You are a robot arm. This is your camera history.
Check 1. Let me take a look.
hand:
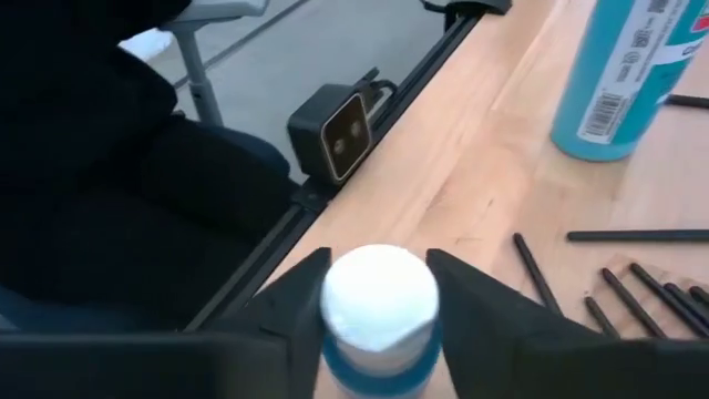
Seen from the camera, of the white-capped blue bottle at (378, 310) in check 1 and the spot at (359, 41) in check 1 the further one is the spot at (359, 41) in check 1.
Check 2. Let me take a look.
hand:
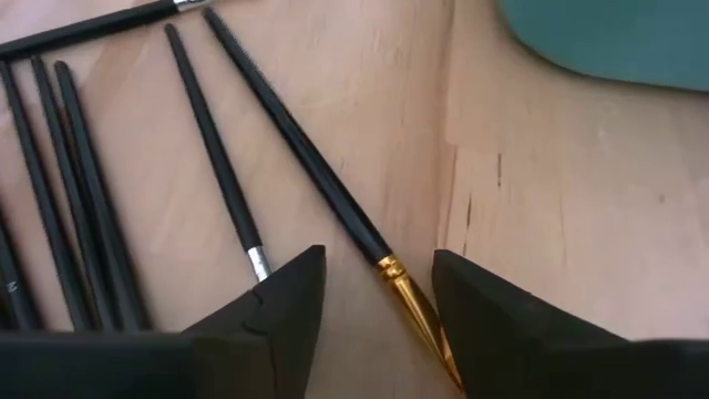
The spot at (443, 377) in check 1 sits 158 millimeters from the camera.
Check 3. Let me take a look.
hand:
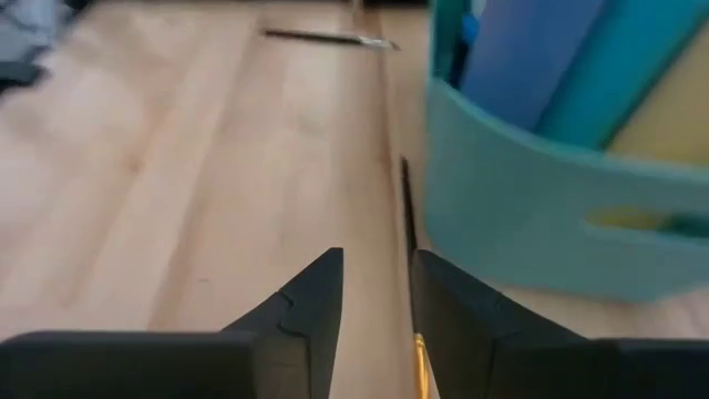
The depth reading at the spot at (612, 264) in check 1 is 178 millimeters.
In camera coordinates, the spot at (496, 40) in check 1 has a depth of 325 millimeters.
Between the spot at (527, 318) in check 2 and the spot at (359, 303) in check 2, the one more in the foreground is the spot at (527, 318) in check 2.
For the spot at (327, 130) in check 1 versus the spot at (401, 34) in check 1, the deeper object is the spot at (401, 34) in check 1.
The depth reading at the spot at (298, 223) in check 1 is 225 millimeters.
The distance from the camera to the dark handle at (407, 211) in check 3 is 240 millimeters.
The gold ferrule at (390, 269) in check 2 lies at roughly 104 millimeters from the camera.
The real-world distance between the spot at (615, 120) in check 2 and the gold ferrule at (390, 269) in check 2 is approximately 103 millimeters.
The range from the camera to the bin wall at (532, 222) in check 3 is 145 millimeters.
